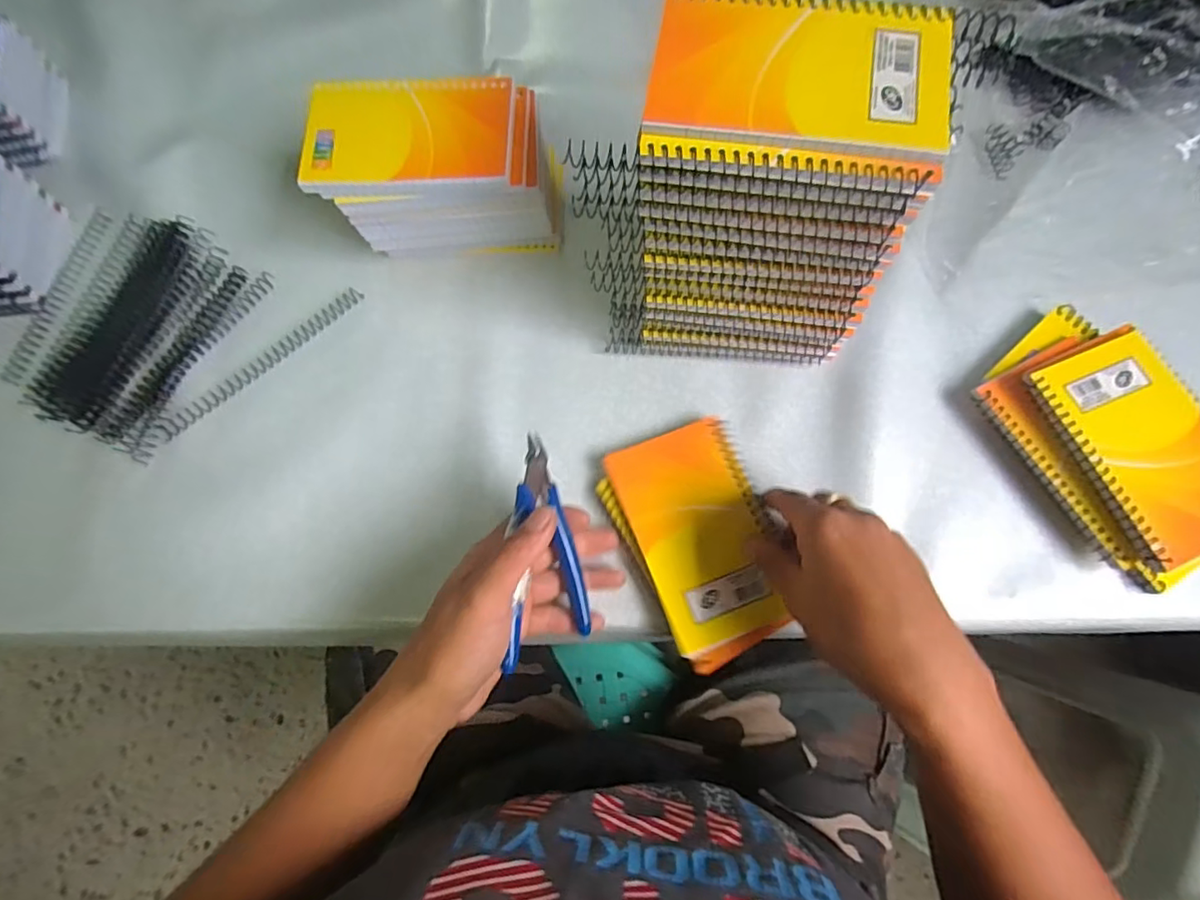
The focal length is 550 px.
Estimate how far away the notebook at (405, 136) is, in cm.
34.8
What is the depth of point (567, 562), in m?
0.301
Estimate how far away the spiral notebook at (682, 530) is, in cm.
33.9
